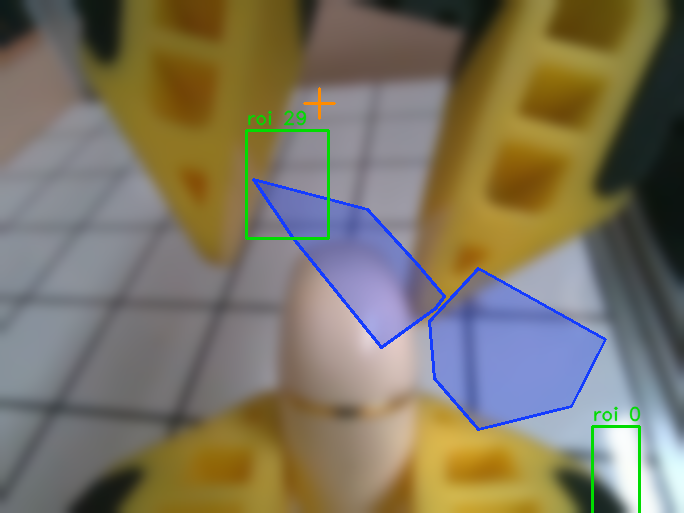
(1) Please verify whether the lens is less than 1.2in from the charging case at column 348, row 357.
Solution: No.
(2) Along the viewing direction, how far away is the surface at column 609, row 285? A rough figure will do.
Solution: The surface at column 609, row 285 appears at a camera distance of 14in.
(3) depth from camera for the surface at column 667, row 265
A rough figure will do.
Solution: The range from the camera to the surface at column 667, row 265 is 14in.
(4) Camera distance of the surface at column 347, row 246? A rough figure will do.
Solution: The surface at column 347, row 246 sits 3in from the camera.
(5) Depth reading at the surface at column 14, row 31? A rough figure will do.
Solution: The surface at column 14, row 31 appears at a camera distance of 25in.
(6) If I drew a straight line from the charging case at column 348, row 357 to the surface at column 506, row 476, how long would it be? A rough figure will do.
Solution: The estimated distance from the surface at column 506, row 476 to the charging case at column 348, row 357 is 1in.
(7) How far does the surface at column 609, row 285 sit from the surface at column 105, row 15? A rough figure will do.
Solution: The Euclidean distance from the surface at column 105, row 15 to the surface at column 609, row 285 measures 15in.
